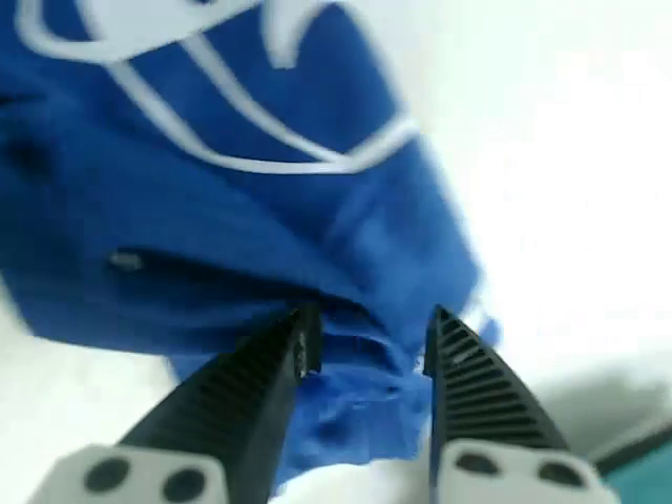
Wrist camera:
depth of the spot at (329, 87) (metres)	0.14
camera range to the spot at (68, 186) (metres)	0.13
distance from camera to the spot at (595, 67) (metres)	0.15
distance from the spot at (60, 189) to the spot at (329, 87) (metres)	0.08
